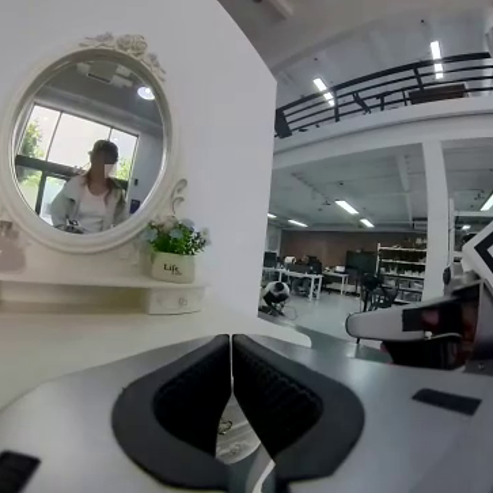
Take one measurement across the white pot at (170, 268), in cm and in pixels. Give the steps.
Actual size ≈ 11.1 cm
Edge pixels: (152, 265), (193, 270)
Size in pixels = √((193 − 152)² + (270 − 265)²) = 41 px
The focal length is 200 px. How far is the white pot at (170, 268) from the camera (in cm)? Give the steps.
Depth = focal length × actual size / size in pixels = 200 × 11.1 / 41 = 54.1 cm
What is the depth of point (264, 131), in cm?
102.2
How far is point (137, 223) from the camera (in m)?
0.558
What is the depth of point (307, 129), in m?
3.205
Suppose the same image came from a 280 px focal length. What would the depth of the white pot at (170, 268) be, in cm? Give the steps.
Depth = focal length × actual size / size in pixels = 280 × 11.1 / 41 = 75.8 cm
